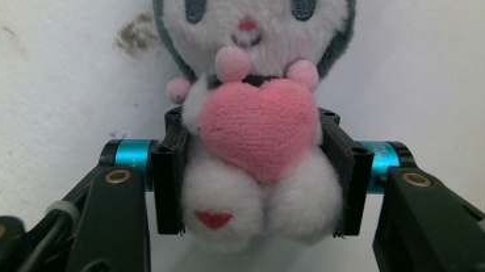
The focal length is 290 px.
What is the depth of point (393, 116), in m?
0.124
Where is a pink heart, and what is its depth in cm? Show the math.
Location: (258, 121)
Endpoints: (213, 92), (306, 149)
Span in pixels = sqrt((306 - 213)^2 + (149 - 92)^2) = 109 px
Actual span: about 3.0 cm
Distance from the camera = focal length * actual span / span in pixels = 290 * 3.0 / 109 = 8.0 cm
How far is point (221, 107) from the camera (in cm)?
7.6
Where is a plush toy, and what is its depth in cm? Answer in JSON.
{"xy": [254, 12], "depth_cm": 7.9}
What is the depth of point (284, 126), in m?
0.074
